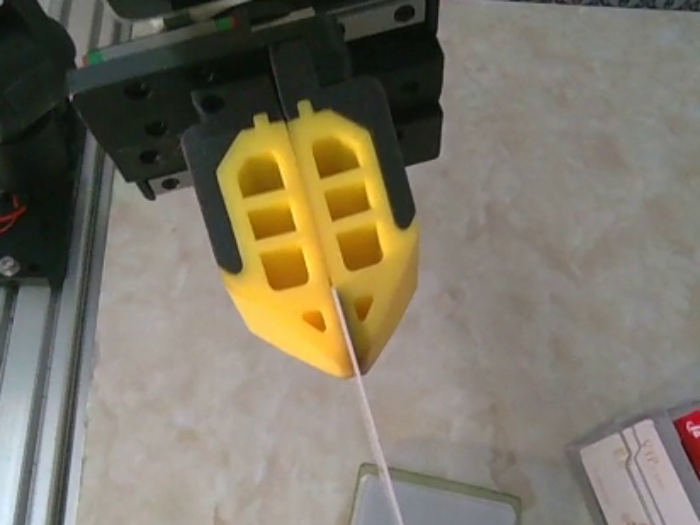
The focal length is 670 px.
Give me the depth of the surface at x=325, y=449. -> About 43 centimetres.
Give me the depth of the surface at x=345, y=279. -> About 16 centimetres.
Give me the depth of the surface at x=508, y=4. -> About 73 centimetres.
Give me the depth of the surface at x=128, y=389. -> About 44 centimetres.
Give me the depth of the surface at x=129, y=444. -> About 42 centimetres.
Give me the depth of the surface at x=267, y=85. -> About 17 centimetres.
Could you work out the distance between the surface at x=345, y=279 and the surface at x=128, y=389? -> About 32 centimetres.
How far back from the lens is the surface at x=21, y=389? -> About 43 centimetres.
